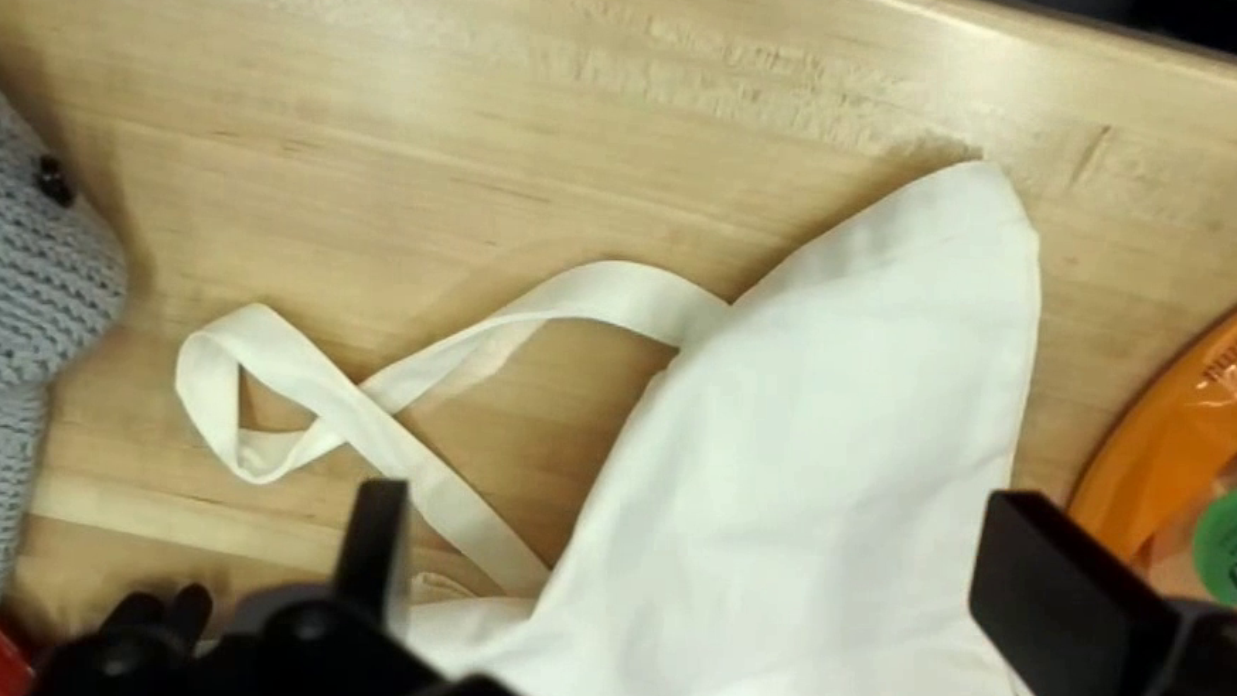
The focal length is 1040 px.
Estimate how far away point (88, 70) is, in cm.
34.5
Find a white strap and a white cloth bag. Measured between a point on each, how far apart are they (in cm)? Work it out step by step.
White strap: pixel (636, 297), depth ≈ 36.9 cm
White cloth bag: pixel (742, 630), depth ≈ 41.1 cm
Gap in the image plane ≈ 13.6 cm
Depth gap = 41.1 − 36.9 = 4.2 cm
Total distance = √(gap in the image plane² + depth gap²) = √(13.6² + 4.2²) = 14.2 cm
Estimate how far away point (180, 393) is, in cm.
39.5
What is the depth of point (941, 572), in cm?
41.4
